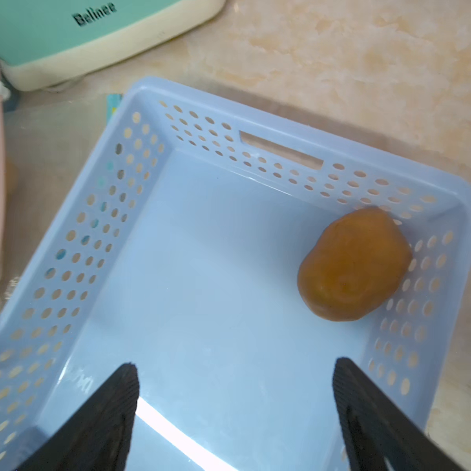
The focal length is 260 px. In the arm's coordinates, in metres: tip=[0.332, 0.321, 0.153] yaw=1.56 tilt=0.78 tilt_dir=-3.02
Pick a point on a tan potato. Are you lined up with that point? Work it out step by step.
Tan potato: pixel (353, 269)
Going straight down, the gripper lands at: (258, 343)
Offset right in the picture ≈ 0.069 m
Offset up in the picture ≈ 0.050 m
Picture right, in the arm's axes = (cos(yaw), sin(yaw)) = (cos(1.56), sin(1.56)) = (0.011, 1.000)
Picture up, in the arm's axes = (-sin(yaw), cos(yaw)) = (-1.000, 0.011)
Move = offset right · picture right + offset up · picture up = 0.069 · (0.011, 1.000) + 0.050 · (-1.000, 0.011) = (-0.049, 0.070) m
New position = tip + move = (0.332, 0.321) + (-0.049, 0.070) = (0.283, 0.391) m
Length of the move = √((-0.049)² + 0.070²) = 0.085 m
Lined up (within 0.02 m)? 0.085 ≥ 0.02, so no
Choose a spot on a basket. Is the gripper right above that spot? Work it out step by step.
Basket: pixel (207, 195)
Going straight down, the gripper lands at: (258, 343)
Offset right in the picture ≈ -0.047 m
Offset up in the picture ≈ 0.128 m
Picture right, in the arm's axes = (cos(yaw), sin(yaw)) = (cos(1.56), sin(1.56)) = (0.011, 1.000)
Picture up, in the arm's axes = (-sin(yaw), cos(yaw)) = (-1.000, 0.011)
Move = offset right · picture right + offset up · picture up = -0.047 · (0.011, 1.000) + 0.128 · (-1.000, 0.011) = (-0.129, -0.046) m
New position = tip + move = (0.332, 0.321) + (-0.129, -0.046) = (0.203, 0.275) m
Length of the move = √((-0.129)² + (-0.046)²) = 0.137 m
Lined up (within 0.02 m)? 0.137 ≥ 0.02, so no
